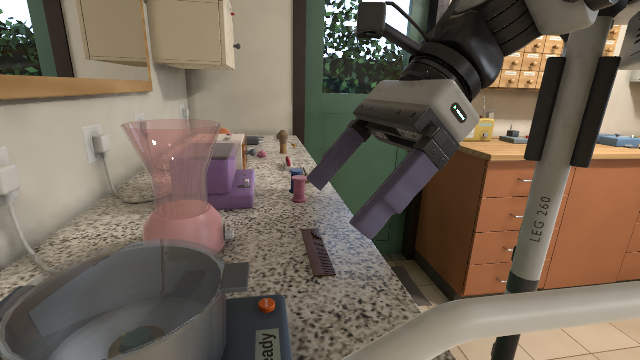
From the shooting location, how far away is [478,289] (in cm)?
167.3

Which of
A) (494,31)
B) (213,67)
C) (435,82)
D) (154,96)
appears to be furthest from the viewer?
(213,67)

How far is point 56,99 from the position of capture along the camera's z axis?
599mm

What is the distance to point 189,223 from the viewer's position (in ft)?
1.587

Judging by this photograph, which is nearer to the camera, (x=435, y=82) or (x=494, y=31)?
(x=435, y=82)

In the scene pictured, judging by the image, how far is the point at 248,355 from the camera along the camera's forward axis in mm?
279

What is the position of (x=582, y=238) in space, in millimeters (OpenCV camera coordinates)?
(1427, 318, 1703)

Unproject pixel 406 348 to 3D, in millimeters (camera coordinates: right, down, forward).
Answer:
(17, 33, 62)

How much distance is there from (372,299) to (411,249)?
188.5 cm

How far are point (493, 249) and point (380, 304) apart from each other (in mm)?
1465

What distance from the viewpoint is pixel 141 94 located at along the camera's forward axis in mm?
1027

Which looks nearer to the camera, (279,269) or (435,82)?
(435,82)

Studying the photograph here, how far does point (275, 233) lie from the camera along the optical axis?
600mm

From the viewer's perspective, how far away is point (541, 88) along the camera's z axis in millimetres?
519

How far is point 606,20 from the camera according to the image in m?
0.458

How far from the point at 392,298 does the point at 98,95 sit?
0.800 m

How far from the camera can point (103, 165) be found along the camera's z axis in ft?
2.527

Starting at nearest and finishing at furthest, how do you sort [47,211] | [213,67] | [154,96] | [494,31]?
[494,31] → [47,211] → [154,96] → [213,67]

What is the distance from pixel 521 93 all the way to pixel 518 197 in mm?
849

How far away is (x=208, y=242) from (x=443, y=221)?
1.616 m

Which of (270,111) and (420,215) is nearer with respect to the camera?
(270,111)

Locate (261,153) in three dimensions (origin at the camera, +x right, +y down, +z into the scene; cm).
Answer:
(-22.5, -10.2, 120.6)

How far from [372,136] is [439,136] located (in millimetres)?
1812
